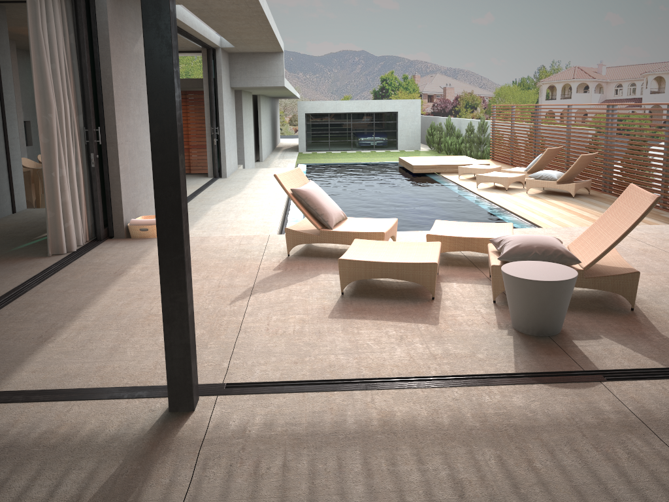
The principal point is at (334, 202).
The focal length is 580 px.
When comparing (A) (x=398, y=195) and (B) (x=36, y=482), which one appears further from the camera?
(A) (x=398, y=195)

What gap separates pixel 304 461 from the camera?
2402 mm

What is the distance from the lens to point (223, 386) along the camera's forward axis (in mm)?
3055

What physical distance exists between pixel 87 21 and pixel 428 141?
26145mm

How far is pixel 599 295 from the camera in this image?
445 centimetres

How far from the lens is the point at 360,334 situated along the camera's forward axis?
3778 mm

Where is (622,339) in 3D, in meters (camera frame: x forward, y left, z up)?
(3.63, -1.81, -0.86)

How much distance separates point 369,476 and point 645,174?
9.39 metres

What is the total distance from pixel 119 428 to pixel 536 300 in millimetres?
2482

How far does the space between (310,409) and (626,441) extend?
4.66 feet

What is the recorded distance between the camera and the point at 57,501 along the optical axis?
2.18 metres

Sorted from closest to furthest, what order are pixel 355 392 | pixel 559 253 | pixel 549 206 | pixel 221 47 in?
pixel 355 392, pixel 559 253, pixel 549 206, pixel 221 47

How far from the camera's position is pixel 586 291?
455 cm

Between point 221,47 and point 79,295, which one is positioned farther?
point 221,47

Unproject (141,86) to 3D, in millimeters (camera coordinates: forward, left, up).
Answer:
(7511, 2512, 1507)

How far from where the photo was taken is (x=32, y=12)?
5.55m

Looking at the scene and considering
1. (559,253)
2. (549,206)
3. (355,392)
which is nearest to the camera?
(355,392)

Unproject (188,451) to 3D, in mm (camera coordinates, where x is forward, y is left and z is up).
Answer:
(2480, 627, -1071)

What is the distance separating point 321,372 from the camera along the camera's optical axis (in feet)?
10.6

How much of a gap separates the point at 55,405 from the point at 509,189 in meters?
10.6

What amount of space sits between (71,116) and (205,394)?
4276 mm

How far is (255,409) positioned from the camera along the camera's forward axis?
2.82 meters

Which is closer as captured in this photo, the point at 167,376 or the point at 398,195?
the point at 167,376
